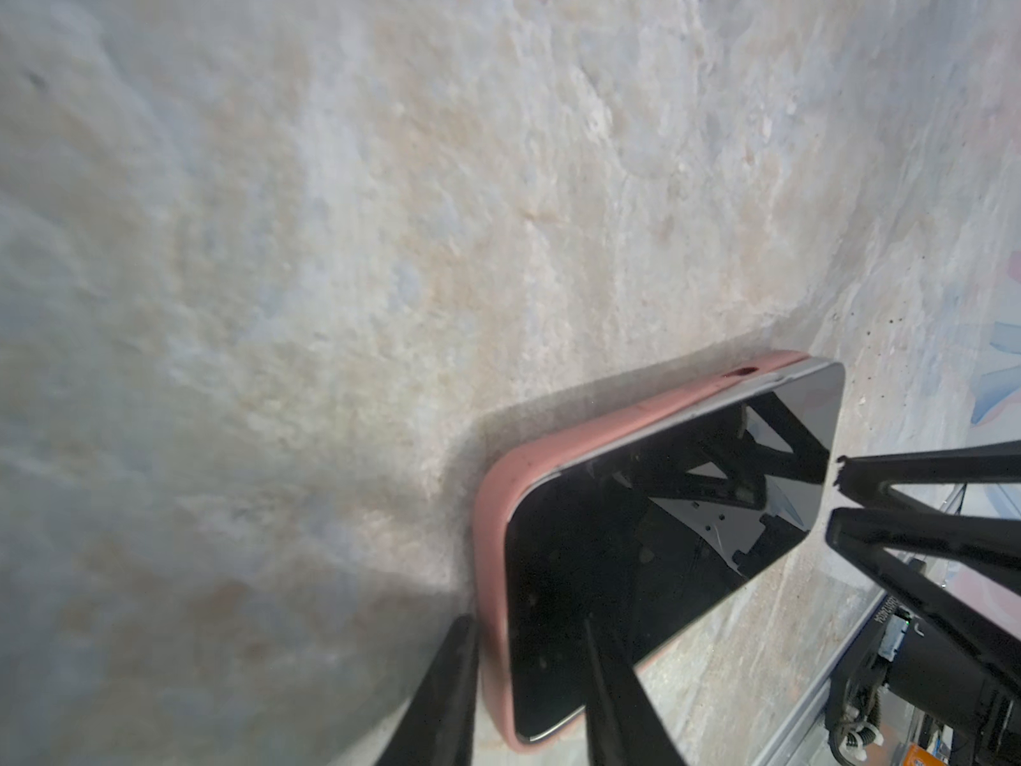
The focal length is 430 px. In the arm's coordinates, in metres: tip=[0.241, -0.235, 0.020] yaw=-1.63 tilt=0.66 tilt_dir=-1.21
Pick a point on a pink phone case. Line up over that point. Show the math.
Pink phone case: at (491, 530)
Going straight down, the gripper lands at: (525, 640)
Gap right in the picture ≈ -0.009 m
Gap up in the picture ≈ 0.028 m
Picture right, in the arm's axes = (cos(yaw), sin(yaw)) = (cos(-1.63), sin(-1.63)) = (-0.059, -0.998)
Picture up, in the arm's axes = (-sin(yaw), cos(yaw)) = (0.998, -0.059)
Move = gap right × picture right + gap up × picture up = -0.009 × (-0.059, -0.998) + 0.028 × (0.998, -0.059) = (0.028, 0.007) m
New position = tip + move = (0.241, -0.235) + (0.028, 0.007) = (0.269, -0.228) m
Length of the move = √(0.028² + 0.007²) = 0.029 m
Already lined up (within 0.02 m)? 0.029 ≥ 0.02, so no
